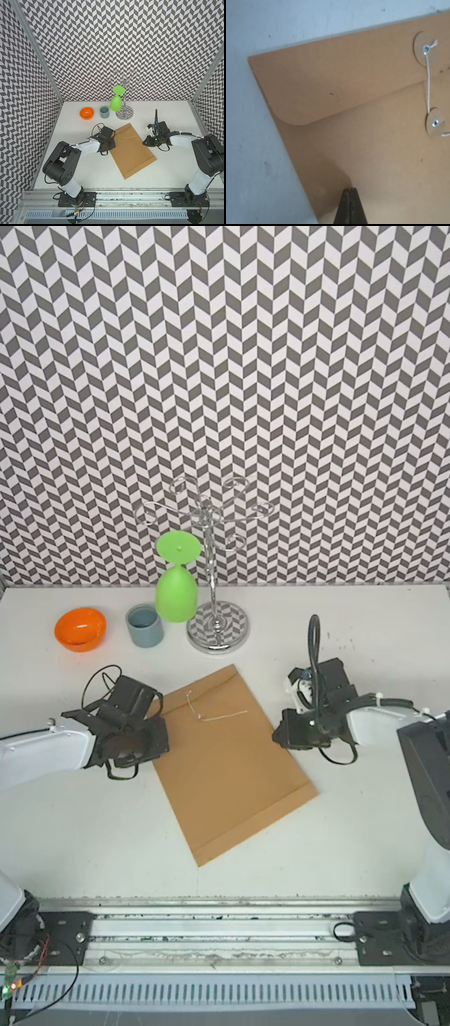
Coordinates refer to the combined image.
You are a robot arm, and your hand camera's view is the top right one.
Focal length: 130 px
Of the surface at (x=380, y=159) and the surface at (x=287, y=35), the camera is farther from the surface at (x=380, y=159).
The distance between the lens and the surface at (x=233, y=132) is 7.6 cm.
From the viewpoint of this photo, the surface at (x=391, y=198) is 10.7 cm away.
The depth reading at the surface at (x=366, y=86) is 8.9 cm.
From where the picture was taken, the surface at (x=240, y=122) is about 7.6 cm away.
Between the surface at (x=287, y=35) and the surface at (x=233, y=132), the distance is 6.4 cm.
